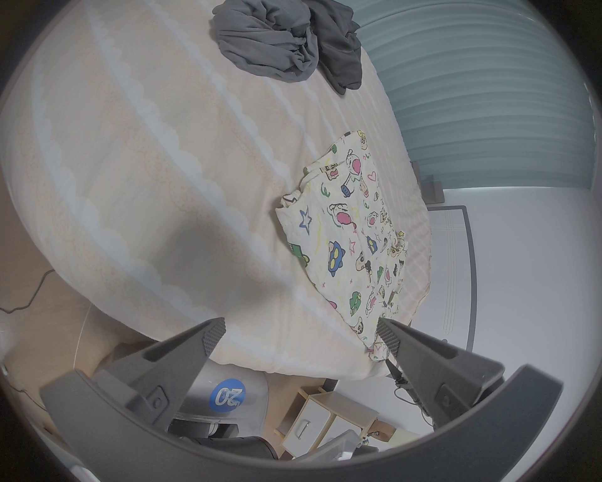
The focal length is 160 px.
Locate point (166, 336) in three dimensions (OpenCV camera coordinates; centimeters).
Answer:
(-10.7, 7.6, 9.5)

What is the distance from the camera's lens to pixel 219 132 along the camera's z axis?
0.117 meters

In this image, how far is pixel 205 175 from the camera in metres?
0.112

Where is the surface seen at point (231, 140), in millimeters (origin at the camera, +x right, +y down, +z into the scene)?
(-62, -91, 126)

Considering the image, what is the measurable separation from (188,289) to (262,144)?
0.151 m

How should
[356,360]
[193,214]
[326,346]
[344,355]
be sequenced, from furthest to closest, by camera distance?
[356,360], [344,355], [326,346], [193,214]

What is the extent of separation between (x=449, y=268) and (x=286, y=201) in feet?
4.637

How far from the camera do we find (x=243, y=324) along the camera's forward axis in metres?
0.138

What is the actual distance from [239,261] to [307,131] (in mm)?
190

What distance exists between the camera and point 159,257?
9.1 cm

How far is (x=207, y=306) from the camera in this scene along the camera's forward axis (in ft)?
0.378

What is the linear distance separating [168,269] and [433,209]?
6.058 ft

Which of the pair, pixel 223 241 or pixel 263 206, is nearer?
pixel 223 241

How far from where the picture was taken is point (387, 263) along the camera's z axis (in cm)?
44.3

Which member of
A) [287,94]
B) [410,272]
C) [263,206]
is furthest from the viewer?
[410,272]

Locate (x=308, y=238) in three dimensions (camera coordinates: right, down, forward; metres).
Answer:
(0.009, -0.003, 0.159)

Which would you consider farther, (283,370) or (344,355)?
(344,355)

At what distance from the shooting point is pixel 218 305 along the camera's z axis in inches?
4.80

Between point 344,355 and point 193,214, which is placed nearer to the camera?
point 193,214

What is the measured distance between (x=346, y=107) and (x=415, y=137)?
4.750ft

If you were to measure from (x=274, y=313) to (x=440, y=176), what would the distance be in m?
2.048

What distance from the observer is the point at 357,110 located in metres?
0.346

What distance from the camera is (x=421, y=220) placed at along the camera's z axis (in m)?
0.830
